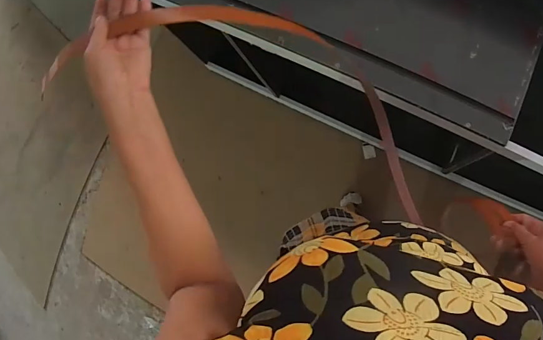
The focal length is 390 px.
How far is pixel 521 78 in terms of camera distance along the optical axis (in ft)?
1.96

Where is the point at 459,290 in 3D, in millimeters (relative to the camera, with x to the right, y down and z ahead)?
(138, 97, 263)

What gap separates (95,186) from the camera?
5.015ft

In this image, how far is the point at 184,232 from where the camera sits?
0.38m

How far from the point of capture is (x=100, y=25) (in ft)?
1.19

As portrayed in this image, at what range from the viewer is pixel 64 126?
4.988 ft

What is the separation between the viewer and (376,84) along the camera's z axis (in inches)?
26.84

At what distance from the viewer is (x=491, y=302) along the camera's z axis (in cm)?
25.1

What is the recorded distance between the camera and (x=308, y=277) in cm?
27.8

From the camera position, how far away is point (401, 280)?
0.873ft

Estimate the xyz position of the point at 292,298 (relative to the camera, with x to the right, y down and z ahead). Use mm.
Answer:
(11, 91, 267)

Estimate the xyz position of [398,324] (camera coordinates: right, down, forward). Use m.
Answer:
(0.077, 0.103, 0.231)
